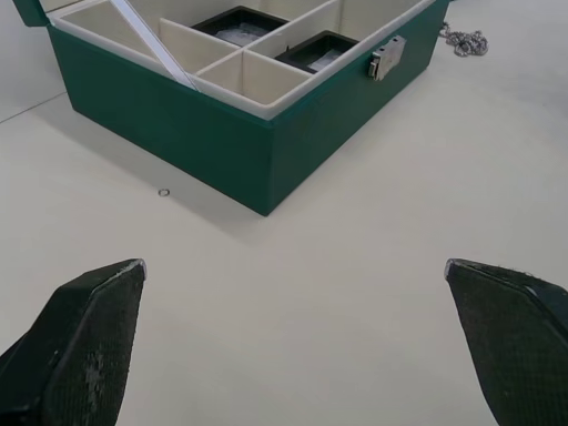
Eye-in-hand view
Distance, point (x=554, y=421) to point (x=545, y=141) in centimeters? I get 28.7 centimeters.
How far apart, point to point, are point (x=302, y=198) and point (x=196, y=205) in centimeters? Approximately 5.8 centimeters.
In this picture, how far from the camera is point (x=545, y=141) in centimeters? 30.6 centimeters or so.
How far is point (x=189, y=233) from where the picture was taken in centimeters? It's 21.7 centimeters away.
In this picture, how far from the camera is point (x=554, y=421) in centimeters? It's 6.7 centimeters away.
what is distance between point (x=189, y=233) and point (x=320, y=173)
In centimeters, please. Estimated: 8.8 centimeters.
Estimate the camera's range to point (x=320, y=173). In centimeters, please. I'd estimate 26.1 centimeters.
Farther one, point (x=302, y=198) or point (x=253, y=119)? My answer is point (x=302, y=198).
